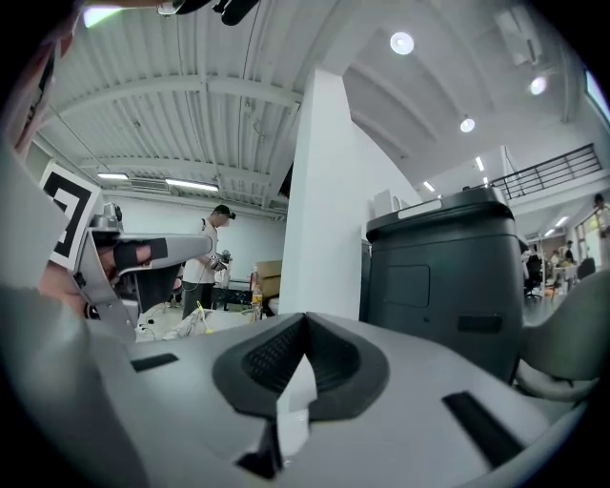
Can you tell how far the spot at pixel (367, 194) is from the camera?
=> ~190 centimeters.
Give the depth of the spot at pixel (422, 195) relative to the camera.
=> ~505 centimeters.
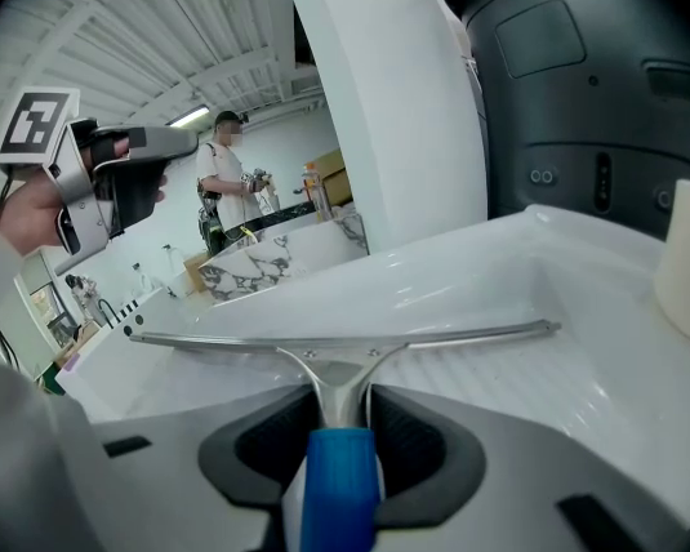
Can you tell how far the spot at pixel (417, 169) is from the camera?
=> ~30 centimeters.
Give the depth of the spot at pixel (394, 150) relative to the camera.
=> ~28 centimeters.
